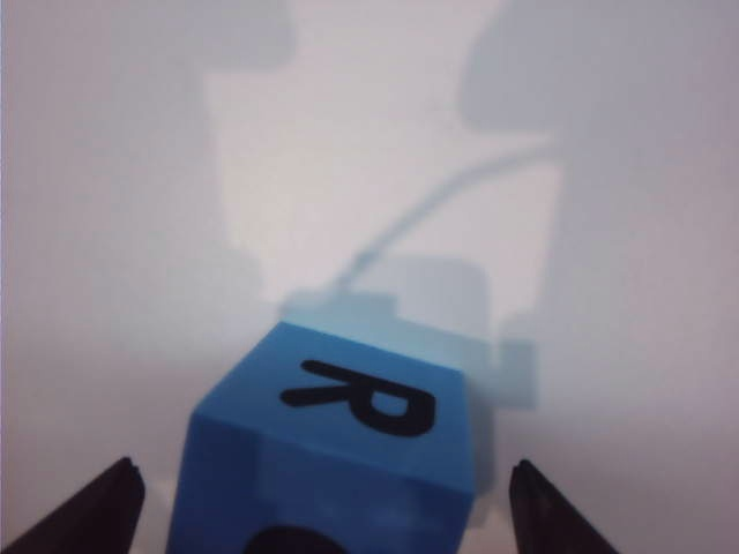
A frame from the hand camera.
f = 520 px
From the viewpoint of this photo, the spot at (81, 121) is 0.136 meters away.
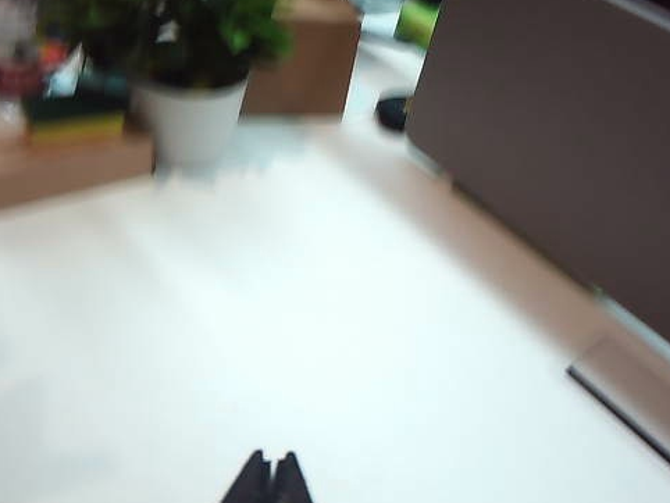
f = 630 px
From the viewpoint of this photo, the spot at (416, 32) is 1.251 meters away.
